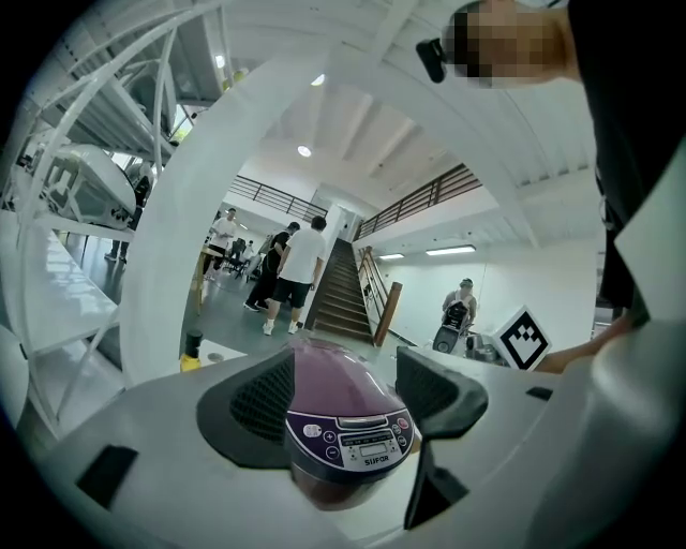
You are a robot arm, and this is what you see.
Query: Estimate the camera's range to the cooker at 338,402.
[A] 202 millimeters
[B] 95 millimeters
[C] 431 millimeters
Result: [A]
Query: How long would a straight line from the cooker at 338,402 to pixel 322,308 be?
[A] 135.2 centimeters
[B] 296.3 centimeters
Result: [B]
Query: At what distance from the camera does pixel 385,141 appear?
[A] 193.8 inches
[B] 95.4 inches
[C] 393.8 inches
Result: [A]
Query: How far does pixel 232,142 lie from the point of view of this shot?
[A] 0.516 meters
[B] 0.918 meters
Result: [A]
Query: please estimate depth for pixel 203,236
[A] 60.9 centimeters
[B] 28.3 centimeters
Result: [A]
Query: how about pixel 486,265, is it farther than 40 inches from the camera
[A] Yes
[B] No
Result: [A]
